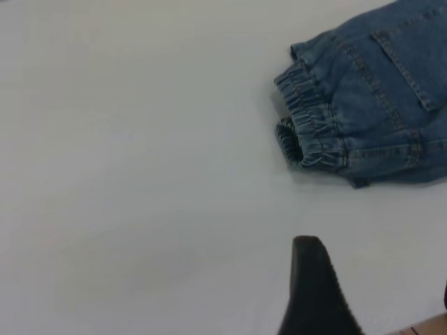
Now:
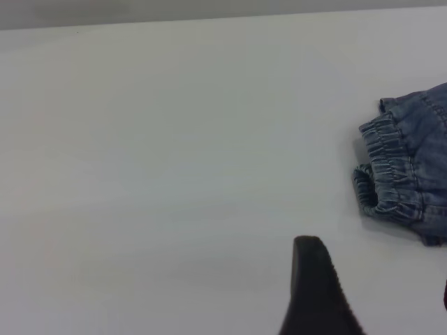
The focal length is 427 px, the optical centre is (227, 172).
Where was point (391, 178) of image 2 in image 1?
[312, 128]
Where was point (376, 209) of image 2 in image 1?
[302, 163]
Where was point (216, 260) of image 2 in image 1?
[152, 248]
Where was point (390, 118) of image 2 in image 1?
[302, 66]
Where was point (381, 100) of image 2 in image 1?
[291, 46]
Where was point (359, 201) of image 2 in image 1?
[286, 156]
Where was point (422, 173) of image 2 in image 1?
[341, 118]
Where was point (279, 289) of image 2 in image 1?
[221, 264]
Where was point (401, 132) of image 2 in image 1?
[315, 79]
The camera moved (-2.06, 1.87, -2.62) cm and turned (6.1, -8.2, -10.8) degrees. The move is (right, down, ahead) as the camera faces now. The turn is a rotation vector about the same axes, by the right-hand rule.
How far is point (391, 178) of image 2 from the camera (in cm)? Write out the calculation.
Match in image 1: (312, 128)
Lens distortion: small
Corrected for the turn = (312, 128) rotated by (-6.1, 8.2, 10.8) degrees = (380, 196)
Parallax in y = 196 - 178 = 18 px
Pixels from centre = 196 - 172 = 24 px
Depth = (focal length * move down - pixels from centre * move ahead) / parallax = (427 * 1.87 - 24 * (-2.62)) / 18 = (798.49 - (-62.88)) / 18 = 861.37 / 18 = 47.9 cm
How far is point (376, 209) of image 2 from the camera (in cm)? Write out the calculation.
Match in image 1: (302, 163)
Lens distortion: small
Corrected for the turn = (302, 163) rotated by (-6.1, 8.2, 10.8) degrees = (363, 230)
Parallax in y = 230 - 209 = 21 px
Pixels from centre = 230 - 172 = 58 px
Depth = (focal length * move down - pixels from centre * move ahead) / parallax = (427 * 1.87 - 58 * (-2.62)) / 21 = (798.49 - (-151.96)) / 21 = 950.45 / 21 = 45.3 cm
